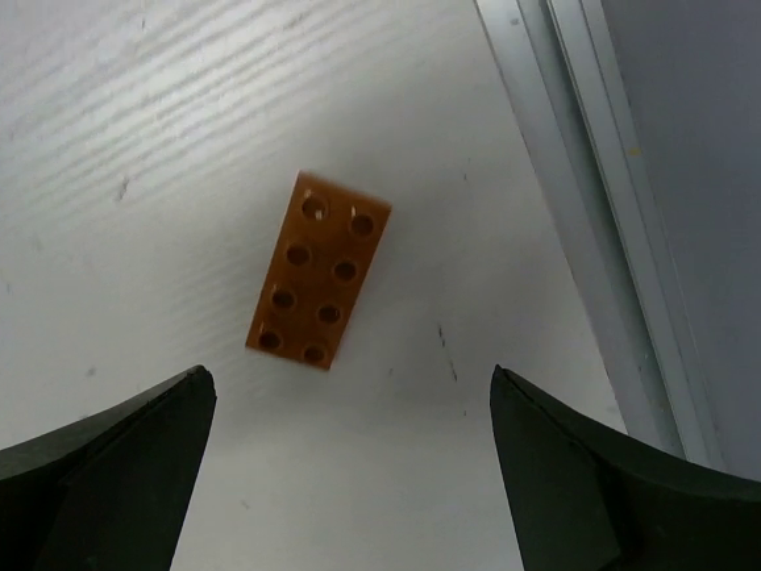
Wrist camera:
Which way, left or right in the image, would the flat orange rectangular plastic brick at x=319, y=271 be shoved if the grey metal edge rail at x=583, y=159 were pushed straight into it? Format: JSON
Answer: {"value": "left"}
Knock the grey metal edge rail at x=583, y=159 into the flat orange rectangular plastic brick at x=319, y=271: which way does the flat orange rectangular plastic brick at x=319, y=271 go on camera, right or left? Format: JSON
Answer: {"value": "left"}
